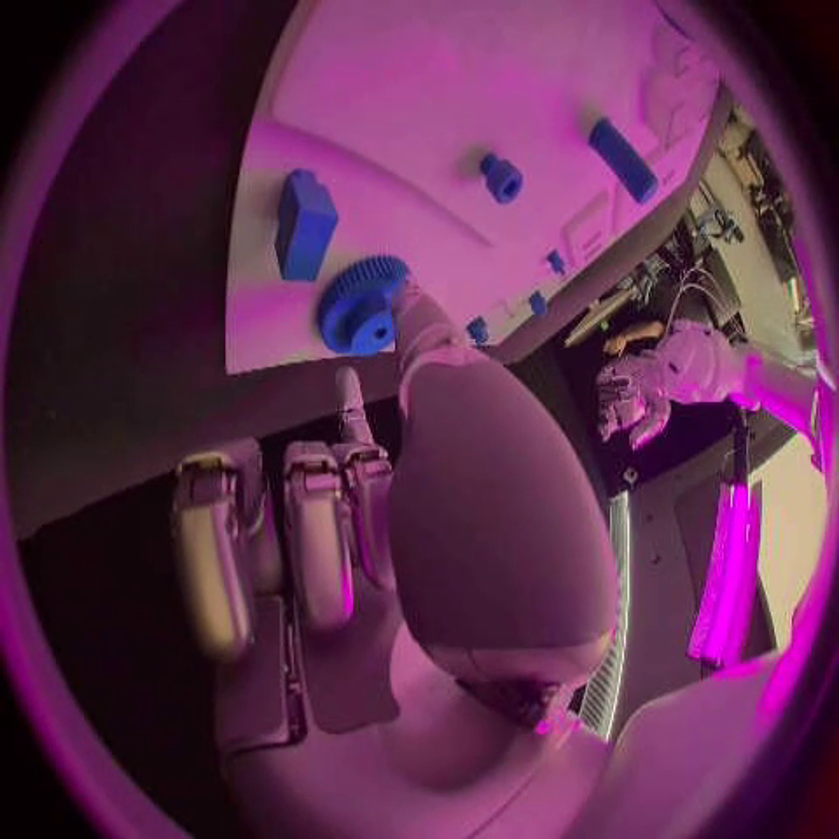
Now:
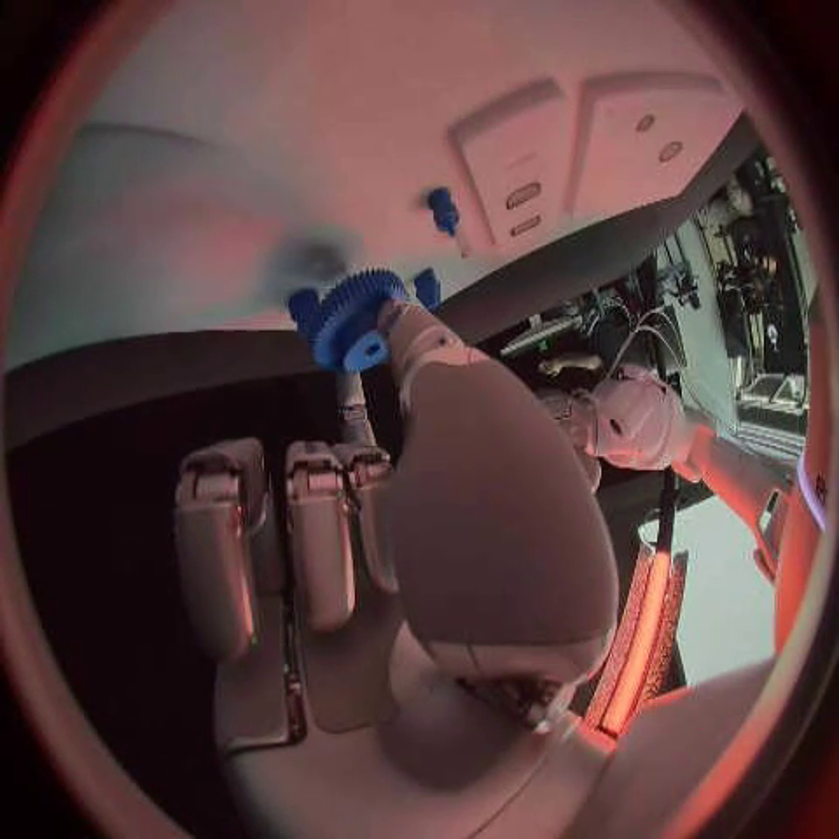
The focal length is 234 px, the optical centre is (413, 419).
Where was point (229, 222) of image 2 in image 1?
[473, 282]
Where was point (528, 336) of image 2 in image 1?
[589, 320]
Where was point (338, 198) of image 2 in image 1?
[514, 266]
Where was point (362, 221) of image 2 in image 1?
[518, 274]
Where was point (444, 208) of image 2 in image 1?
[557, 261]
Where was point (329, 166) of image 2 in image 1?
[517, 254]
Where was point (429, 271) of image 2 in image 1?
[537, 293]
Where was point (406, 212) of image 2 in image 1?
[536, 265]
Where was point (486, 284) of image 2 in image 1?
[565, 290]
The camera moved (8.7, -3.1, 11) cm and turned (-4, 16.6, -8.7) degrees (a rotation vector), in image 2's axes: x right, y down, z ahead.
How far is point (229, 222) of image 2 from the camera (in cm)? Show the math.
Same point in image 1: (473, 282)
Lens distortion: too large to triangulate
Depth ≈ 6.6 cm
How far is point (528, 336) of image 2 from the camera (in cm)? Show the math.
Same point in image 1: (589, 320)
Lens distortion: too large to triangulate
Depth ≈ 145.1 cm
